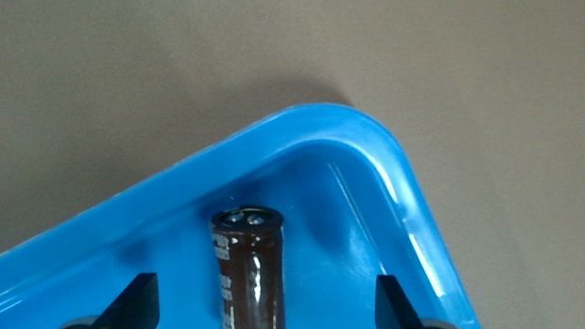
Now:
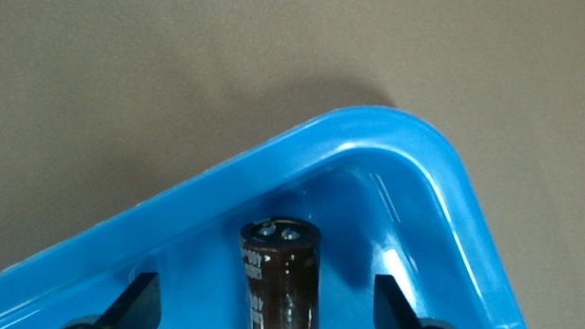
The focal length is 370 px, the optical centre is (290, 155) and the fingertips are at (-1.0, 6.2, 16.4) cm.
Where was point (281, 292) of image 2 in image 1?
[247, 271]
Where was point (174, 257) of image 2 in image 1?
[153, 241]
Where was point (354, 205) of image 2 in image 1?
[316, 193]
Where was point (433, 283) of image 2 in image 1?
[388, 261]
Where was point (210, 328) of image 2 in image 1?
[187, 308]
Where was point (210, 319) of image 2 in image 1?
[187, 299]
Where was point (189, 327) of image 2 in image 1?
[168, 307]
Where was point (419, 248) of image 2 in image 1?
[374, 231]
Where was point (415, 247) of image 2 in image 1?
[371, 230]
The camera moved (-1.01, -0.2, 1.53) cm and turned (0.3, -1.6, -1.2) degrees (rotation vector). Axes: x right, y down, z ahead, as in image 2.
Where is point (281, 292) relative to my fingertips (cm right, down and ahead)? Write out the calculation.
In image 1: (247, 271)
Lens distortion: small
With the camera's turn undone = (247, 271) rotated by (-0.3, 1.6, 1.2) degrees = (255, 272)
Shift in x = 255 − 281 = -26 px
Pixels from centre = 255 − 290 = -35 px
Depth = (focal length × move right − pixels from centre × move ahead) ÷ shift = (370 × (-1.01) − (-35) × 1.53) ÷ (-26) = (-373.7 − (-53.55)) ÷ (-26) = -320.15 ÷ (-26) = 12.3 cm
Right of the camera = (x − centre x) × depth ÷ focal length = (281 − 290) × 12.3 ÷ 370 = -0.3 cm
Down from the camera = (y − centre y) × depth ÷ focal length = (292 − 155) × 12.3 ÷ 370 = 4.6 cm
From the fingertips = (right, down, depth) − fingertips = (-0.3, 4.6, 12.3) − (-1.0, 6.2, 16.4) = (0.7, -1.6, -4.1) cm
If I closed now, would that point be between the fingertips? no
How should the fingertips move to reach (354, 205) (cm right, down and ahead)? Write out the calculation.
In image 1: (316, 193)
Lens distortion: small
With the camera's turn undone = (316, 193) rotated by (-0.3, 1.6, 1.2) degrees = (326, 196)
Shift in x = 326 − 354 = -28 px
Pixels from centre = 326 − 290 = 36 px
Depth = (focal length × move right − pixels from centre × move ahead) ÷ shift = (370 × (-1.01) − 36 × 1.53) ÷ (-28) = (-373.7 − 55.08) ÷ (-28) = -428.78 ÷ (-28) = 15.3 cm
Right of the camera = (x − centre x) × depth ÷ focal length = (354 − 290) × 15.3 ÷ 370 = 2.6 cm
Down from the camera = (y − centre y) × depth ÷ focal length = (205 − 155) × 15.3 ÷ 370 = 2.1 cm
From the fingertips = (right, down, depth) − fingertips = (2.6, 2.1, 15.3) − (-1.0, 6.2, 16.4) = (3.6, -4.1, -1.1) cm
If I closed now, would that point be between the fingertips? no
